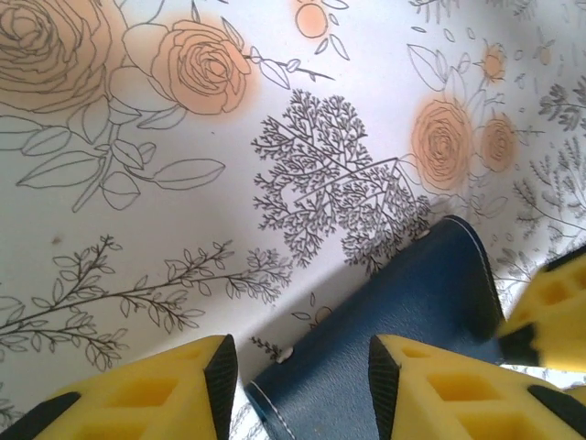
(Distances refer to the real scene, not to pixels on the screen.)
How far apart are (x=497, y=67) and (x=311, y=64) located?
0.357ft

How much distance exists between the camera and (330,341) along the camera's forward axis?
0.375 feet

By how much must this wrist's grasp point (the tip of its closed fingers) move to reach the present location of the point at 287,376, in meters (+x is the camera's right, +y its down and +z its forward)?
(-0.005, 0.013, 0.014)

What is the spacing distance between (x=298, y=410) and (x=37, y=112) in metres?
0.10

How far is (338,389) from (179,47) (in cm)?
11.2

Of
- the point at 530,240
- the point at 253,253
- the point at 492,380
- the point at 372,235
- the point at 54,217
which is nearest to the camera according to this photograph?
the point at 492,380

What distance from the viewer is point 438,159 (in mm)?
154

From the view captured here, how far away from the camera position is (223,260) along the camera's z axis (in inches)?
4.28

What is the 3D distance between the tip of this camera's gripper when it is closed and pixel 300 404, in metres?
0.02

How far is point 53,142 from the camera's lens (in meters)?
0.09

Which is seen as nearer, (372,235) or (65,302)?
(65,302)

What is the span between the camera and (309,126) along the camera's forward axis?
12.1 cm

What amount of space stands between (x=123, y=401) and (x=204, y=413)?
0.01 meters

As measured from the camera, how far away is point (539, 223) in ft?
0.66

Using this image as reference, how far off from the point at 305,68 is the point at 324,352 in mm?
93

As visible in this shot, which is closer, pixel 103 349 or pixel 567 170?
pixel 103 349

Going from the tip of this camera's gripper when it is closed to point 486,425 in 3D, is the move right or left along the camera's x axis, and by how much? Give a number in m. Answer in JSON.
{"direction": "right", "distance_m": 0.029}

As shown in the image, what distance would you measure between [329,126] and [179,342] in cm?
8.5

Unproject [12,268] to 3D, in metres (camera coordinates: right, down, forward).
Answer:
(-0.067, 0.011, 0.083)

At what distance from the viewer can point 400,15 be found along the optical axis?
13.9 cm

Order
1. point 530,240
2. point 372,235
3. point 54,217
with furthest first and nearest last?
1. point 530,240
2. point 372,235
3. point 54,217

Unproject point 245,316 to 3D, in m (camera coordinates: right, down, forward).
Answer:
(-0.016, 0.030, 0.113)

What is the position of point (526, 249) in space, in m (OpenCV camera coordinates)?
(0.127, 0.016, 0.195)

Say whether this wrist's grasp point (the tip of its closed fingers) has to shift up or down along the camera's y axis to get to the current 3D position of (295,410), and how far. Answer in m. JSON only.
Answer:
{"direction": "down", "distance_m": 0.022}

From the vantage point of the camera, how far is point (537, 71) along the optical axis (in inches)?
7.49

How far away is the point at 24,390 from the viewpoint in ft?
0.28
